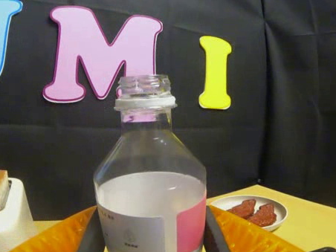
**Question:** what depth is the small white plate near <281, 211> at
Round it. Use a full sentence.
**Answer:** The small white plate near <281, 211> appears at a camera distance of 53 centimetres.

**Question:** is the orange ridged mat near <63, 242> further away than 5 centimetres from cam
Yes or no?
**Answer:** Yes.

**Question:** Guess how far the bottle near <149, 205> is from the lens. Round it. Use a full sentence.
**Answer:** From the lens, the bottle near <149, 205> is about 10 centimetres away.

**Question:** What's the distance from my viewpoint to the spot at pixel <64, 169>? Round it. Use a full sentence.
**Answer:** From where the picture was taken, the spot at pixel <64, 169> is about 57 centimetres away.

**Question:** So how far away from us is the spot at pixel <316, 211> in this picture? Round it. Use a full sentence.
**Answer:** The camera sees the spot at pixel <316, 211> at a depth of 53 centimetres.

